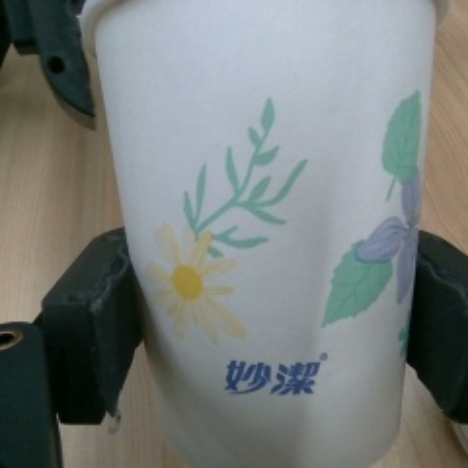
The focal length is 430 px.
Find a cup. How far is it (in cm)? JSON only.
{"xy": [266, 92], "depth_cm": 5.9}
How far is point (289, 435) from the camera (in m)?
0.078
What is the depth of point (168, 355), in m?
0.082
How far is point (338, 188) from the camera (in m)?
0.064
